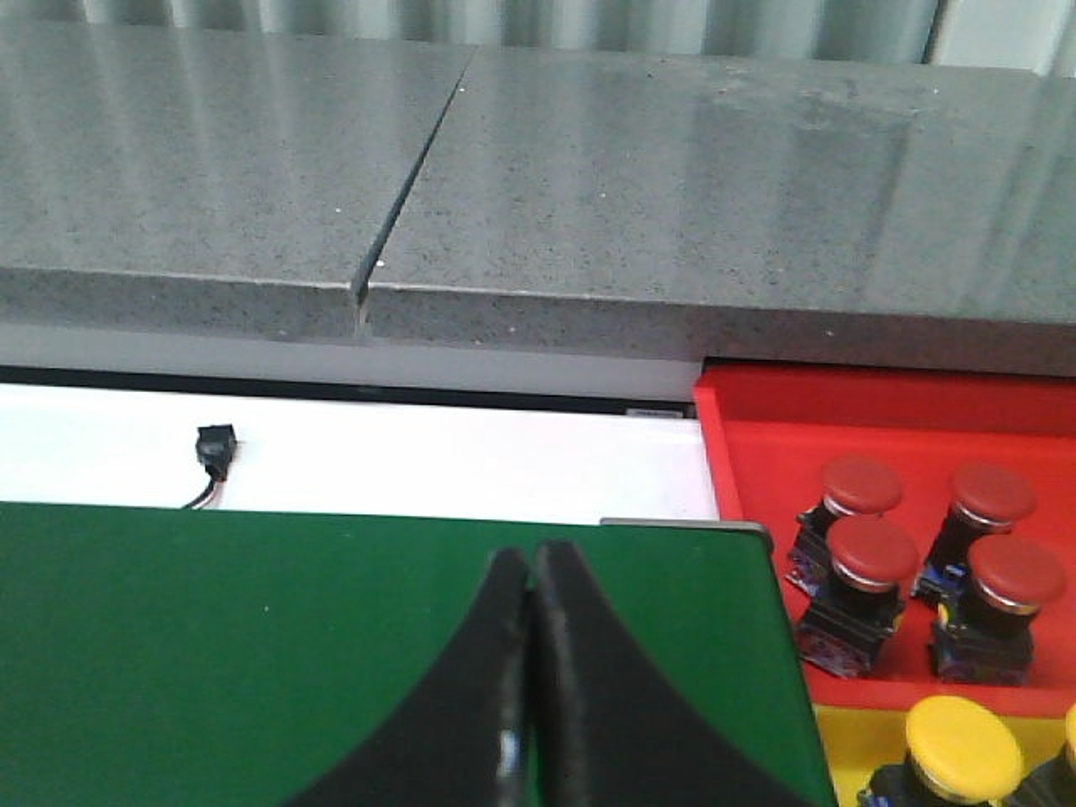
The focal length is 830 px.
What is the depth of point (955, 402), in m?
0.541
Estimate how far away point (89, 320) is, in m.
0.526
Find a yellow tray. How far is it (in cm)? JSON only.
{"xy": [861, 738], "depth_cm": 35.6}
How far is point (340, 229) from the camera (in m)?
0.564
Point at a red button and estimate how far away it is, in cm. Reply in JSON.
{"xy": [865, 486], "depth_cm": 39.2}
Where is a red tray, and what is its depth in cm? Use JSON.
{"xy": [775, 421], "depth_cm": 55.5}
